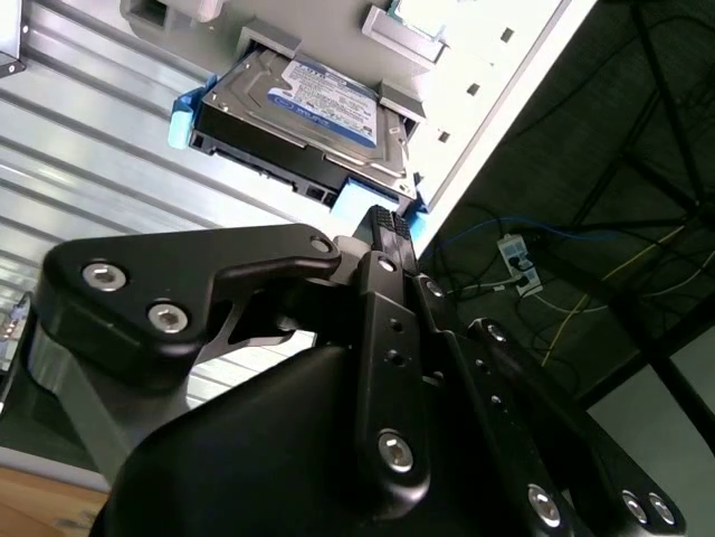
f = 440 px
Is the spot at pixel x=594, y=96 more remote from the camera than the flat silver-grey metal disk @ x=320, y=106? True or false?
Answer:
True.
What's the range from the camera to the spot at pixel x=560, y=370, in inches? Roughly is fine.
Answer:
About 64 in from the camera.
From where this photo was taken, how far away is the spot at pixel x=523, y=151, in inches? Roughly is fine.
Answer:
About 46 in from the camera.
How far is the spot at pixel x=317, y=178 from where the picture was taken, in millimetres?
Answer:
Its depth is about 196 mm.
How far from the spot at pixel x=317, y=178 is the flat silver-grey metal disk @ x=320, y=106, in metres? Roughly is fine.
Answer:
About 0.06 m, straight-line.
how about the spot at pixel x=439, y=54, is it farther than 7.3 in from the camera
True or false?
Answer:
True.
